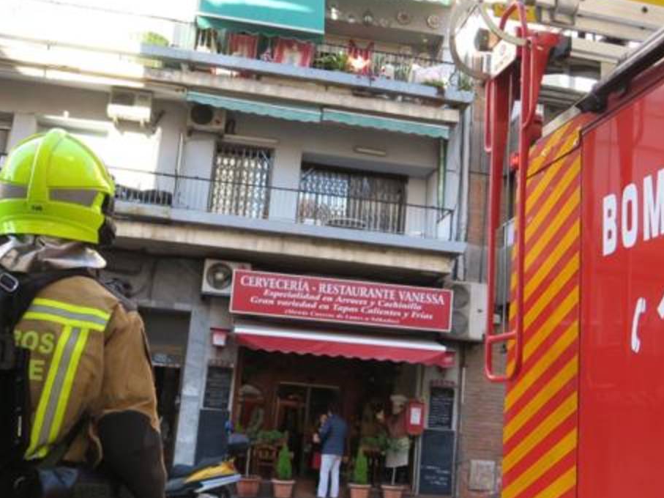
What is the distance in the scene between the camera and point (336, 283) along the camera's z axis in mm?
14619

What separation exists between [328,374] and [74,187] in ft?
45.8

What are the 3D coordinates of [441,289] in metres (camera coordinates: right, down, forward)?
(1.99, 0.74, 14.90)

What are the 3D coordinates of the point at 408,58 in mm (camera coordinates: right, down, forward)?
(1519, -3801, 16267)

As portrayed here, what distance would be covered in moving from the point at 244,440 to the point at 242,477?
17.1 ft

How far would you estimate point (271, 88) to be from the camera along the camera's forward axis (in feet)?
47.8

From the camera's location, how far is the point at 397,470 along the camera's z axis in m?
14.8

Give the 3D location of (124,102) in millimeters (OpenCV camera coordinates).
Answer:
(-3705, -2617, 14650)

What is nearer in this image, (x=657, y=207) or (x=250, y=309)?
(x=657, y=207)

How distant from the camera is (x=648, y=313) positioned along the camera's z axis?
2081 mm

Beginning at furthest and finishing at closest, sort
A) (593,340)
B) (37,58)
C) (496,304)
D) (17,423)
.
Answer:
(37,58)
(496,304)
(593,340)
(17,423)

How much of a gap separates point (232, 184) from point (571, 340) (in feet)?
43.4

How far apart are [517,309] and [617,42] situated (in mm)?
976

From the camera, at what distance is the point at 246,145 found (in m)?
15.6

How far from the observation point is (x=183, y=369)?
1448cm

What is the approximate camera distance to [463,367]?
15.2 metres

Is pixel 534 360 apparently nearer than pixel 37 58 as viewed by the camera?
Yes

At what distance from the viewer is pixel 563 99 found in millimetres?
2708

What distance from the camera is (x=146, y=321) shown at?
14.9 m

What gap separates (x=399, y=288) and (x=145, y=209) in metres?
4.65

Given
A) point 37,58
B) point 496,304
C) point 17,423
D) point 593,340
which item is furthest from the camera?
point 37,58

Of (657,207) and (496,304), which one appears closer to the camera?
(657,207)

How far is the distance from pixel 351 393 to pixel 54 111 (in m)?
7.62
